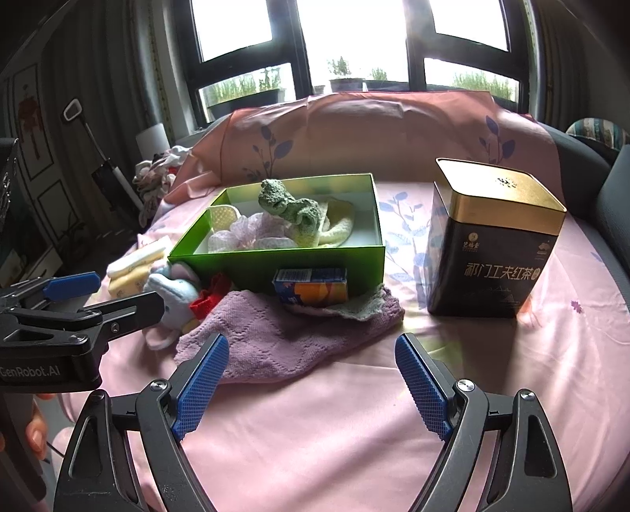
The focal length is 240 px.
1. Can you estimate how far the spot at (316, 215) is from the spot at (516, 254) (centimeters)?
24.4 centimeters
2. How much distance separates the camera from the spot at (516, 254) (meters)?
0.163 meters.
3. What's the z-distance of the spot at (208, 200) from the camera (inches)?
About 22.3 inches.
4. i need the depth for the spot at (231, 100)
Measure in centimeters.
It's roughly 111.4 centimeters from the lens.
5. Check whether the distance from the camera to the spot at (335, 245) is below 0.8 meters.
yes
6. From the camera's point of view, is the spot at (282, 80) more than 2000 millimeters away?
no
